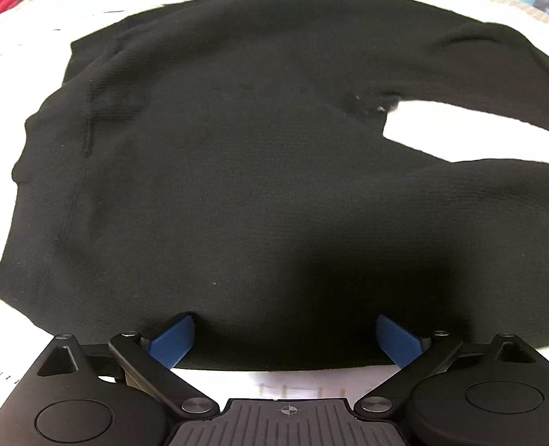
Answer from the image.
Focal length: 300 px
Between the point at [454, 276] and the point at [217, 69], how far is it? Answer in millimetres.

197 millimetres

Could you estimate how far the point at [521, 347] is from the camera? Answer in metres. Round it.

0.07 metres

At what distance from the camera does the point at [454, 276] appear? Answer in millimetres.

135 millimetres

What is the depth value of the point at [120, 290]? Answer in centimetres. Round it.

15 centimetres

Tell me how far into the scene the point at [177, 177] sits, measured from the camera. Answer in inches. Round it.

7 inches

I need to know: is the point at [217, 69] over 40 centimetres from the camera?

nope

